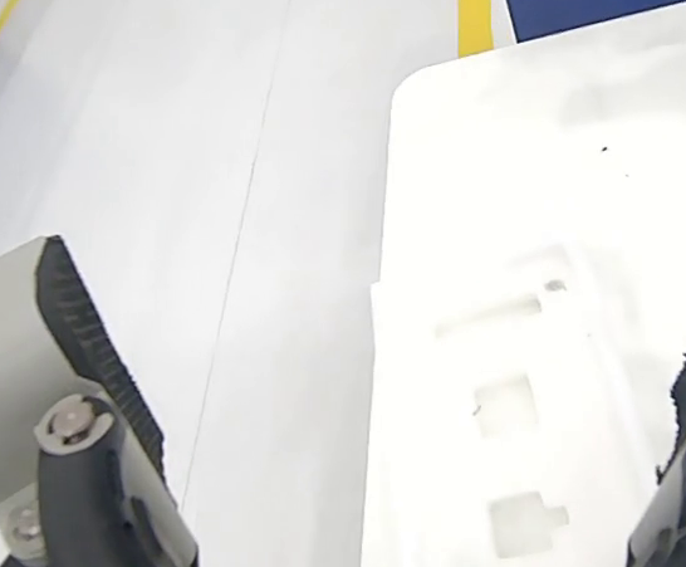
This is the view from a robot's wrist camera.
<question>Guess how far pixel 588,209 is from the lens. Answer in meters. A rough figure will do.</question>
<answer>0.6</answer>
<question>what depth is pixel 558,231 at
Answer in meters. A rough figure will do.</question>
<answer>0.6</answer>
<question>what is distance of pixel 658,296 to the camera
Answer in meters. A rough figure will do.</question>
<answer>0.5</answer>
